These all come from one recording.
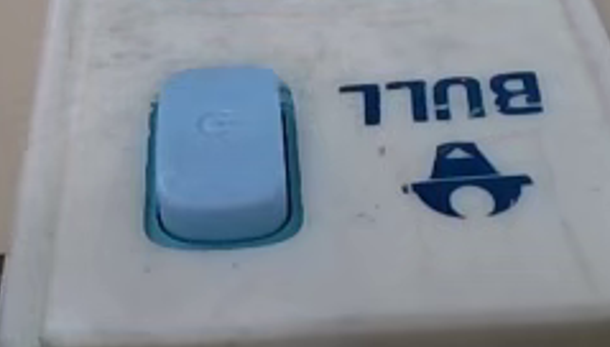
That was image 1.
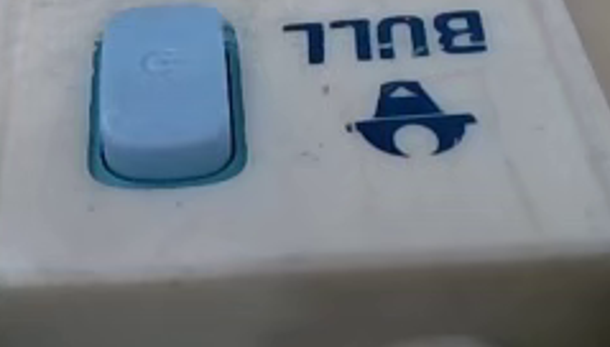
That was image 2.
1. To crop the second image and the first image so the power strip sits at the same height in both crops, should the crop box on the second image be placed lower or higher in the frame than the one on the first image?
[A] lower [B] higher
[B] higher
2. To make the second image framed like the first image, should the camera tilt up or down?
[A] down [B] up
[B] up
